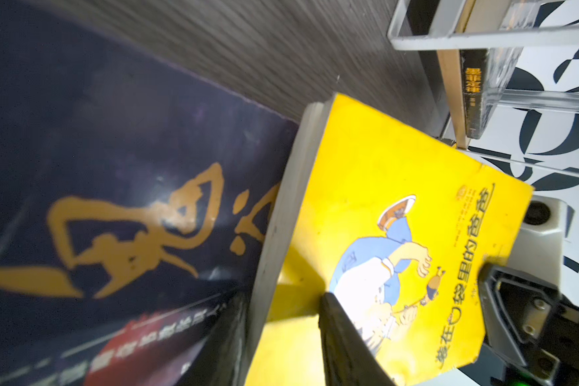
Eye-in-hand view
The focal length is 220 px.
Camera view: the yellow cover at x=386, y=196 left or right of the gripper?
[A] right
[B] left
A
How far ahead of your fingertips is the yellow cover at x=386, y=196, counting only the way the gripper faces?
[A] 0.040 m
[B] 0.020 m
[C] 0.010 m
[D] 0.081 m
B
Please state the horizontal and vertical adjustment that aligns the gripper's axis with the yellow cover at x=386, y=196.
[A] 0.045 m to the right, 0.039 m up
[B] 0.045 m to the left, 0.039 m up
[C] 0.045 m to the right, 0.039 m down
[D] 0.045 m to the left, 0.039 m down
A
